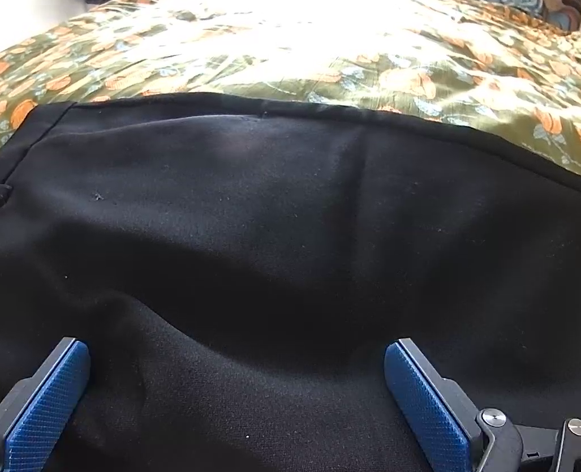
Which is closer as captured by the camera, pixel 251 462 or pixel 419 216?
pixel 251 462

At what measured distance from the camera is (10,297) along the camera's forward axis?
9.8 cm

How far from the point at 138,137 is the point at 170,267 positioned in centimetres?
9.6

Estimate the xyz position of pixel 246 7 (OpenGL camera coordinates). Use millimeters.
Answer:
(-59, 390, -502)

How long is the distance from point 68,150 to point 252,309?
0.470ft

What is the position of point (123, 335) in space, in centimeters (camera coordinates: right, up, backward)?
(-5.0, -3.0, -9.4)

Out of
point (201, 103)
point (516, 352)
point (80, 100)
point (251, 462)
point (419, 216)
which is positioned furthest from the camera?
point (80, 100)

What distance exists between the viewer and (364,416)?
8.9 cm

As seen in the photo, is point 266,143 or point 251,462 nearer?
point 251,462

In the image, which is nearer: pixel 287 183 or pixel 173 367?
pixel 173 367

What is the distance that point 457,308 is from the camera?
115 mm

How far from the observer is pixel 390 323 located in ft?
0.36

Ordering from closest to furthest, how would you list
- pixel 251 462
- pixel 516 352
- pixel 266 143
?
pixel 251 462 < pixel 516 352 < pixel 266 143

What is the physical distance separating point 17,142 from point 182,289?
18.2cm

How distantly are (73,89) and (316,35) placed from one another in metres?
0.26

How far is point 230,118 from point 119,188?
0.08 meters

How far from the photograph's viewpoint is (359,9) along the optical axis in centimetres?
52.4

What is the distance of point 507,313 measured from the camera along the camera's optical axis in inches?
4.43

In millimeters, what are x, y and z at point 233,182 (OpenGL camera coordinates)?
(-24, 23, -146)

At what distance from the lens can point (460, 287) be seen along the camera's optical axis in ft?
0.40

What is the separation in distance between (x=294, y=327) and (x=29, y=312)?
0.09 m

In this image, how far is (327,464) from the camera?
0.08 meters

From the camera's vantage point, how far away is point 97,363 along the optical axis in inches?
3.63
